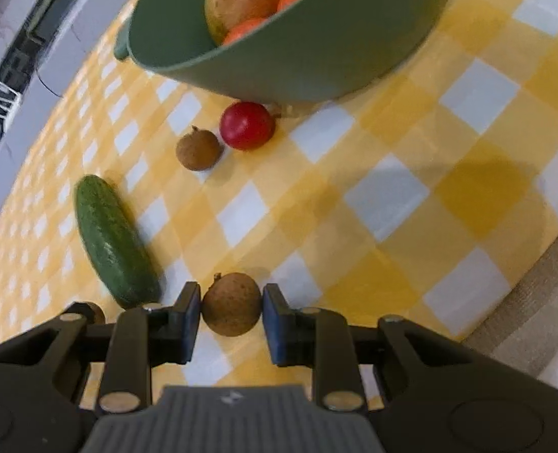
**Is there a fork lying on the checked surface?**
No, there is not.

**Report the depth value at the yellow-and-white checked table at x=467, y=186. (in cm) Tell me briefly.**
Roughly 14 centimeters.

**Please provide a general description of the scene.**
A black gripper is positioned around a small, round, brown object above a yellow-and-white checked surface. A cucumber, a small red round item and another small brown round item lie nearby. A green bowl containing further items stands at the top of the view.

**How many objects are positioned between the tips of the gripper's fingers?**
There is one object between the tips of the gripper's fingers.

